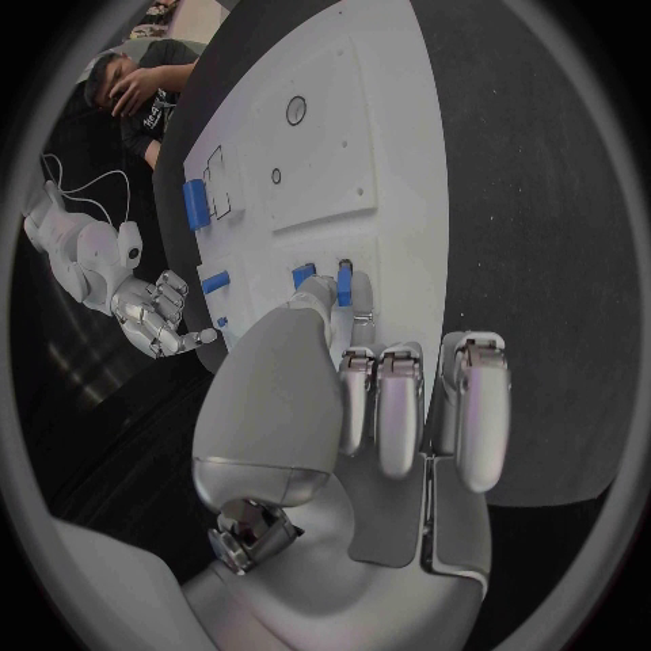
what depth is pixel (430, 285) at
Measure in m. Format: JSON
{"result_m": 0.120}
what depth is pixel (280, 240) at
Measure in m. Format: JSON
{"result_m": 0.176}
what depth is pixel (434, 139) at
Measure in m. Format: JSON
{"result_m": 0.082}
